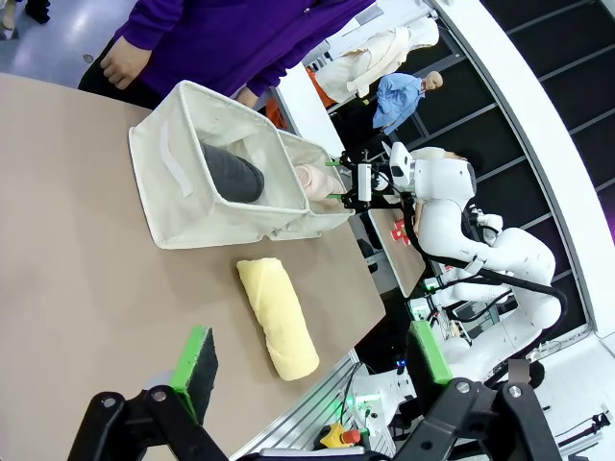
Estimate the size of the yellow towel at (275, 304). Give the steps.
True span ~ 21.2 cm
Edge pixels: (258, 260), (303, 377)
Span in the image = sqrt((303 - 258)**2 + (377 - 260)**2) = 125 px
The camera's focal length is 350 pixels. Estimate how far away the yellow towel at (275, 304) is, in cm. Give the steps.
Distance = focal length * true span / span in the image = 350 * 21.2 / 125 = 59.4 cm
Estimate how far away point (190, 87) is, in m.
0.485
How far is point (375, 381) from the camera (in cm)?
104.0
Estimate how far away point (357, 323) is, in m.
0.958
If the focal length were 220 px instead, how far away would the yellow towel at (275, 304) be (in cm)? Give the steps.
Distance = focal length * true span / span in the image = 220 * 21.2 / 125 = 37.3 cm
